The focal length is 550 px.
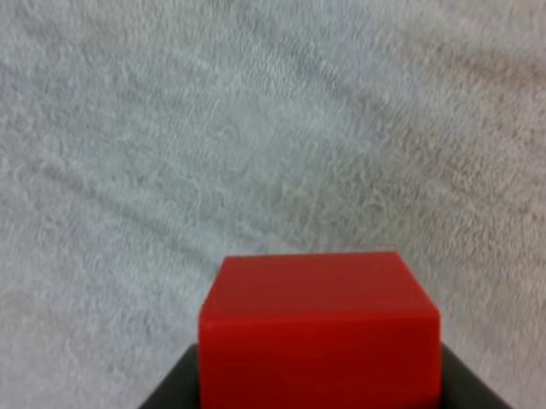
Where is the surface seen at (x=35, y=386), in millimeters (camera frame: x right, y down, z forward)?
(-121, 93, 287)

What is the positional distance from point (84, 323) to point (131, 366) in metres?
0.03

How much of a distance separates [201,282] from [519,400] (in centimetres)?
17.5

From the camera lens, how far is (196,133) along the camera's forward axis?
26.5 cm

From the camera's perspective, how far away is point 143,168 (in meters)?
0.27

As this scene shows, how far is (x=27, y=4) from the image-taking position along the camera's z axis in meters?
0.26

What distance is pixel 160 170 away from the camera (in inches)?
10.55

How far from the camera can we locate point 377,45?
10.10 inches

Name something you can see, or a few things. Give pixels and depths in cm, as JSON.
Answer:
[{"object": "red cube", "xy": [320, 333], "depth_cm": 8.6}]

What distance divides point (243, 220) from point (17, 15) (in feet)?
0.45

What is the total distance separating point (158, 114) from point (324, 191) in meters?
0.09

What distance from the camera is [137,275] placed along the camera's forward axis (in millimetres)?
277

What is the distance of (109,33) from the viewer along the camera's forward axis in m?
0.26

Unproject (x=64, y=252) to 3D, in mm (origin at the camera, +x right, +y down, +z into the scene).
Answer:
(-102, 24, 275)

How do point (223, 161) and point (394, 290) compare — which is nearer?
point (394, 290)

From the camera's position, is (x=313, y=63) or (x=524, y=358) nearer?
(x=313, y=63)

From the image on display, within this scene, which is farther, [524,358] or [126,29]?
[524,358]

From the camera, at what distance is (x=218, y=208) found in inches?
10.67
